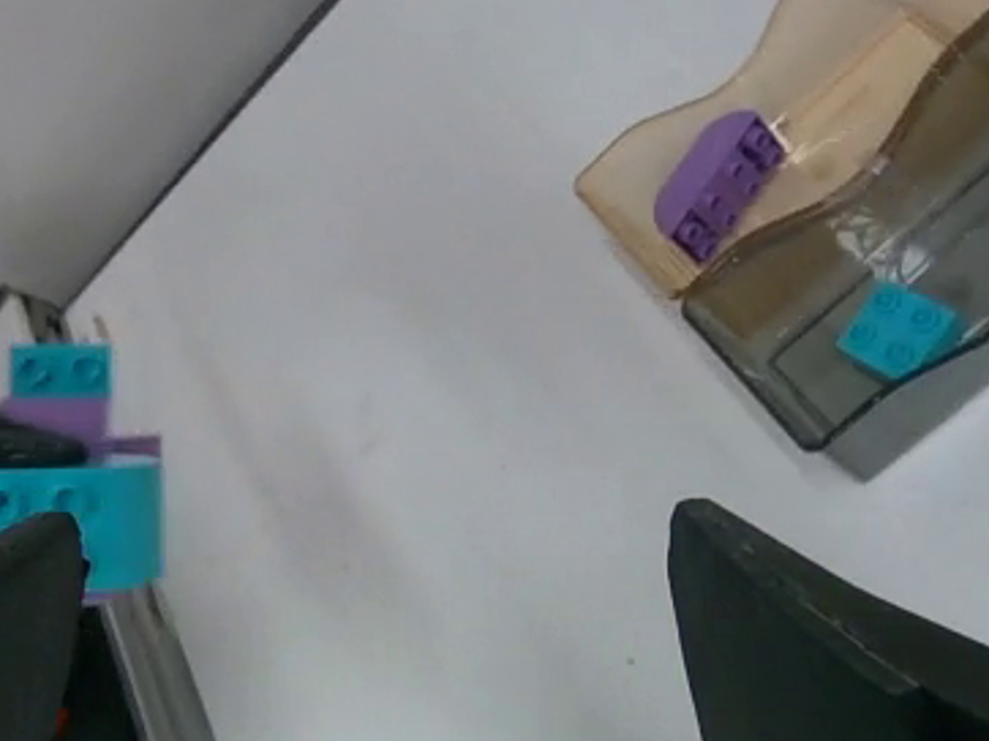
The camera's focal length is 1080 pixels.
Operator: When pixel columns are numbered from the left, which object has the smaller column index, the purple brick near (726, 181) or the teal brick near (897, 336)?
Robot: the purple brick
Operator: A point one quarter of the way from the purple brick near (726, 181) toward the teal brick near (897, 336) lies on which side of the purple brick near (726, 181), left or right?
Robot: right
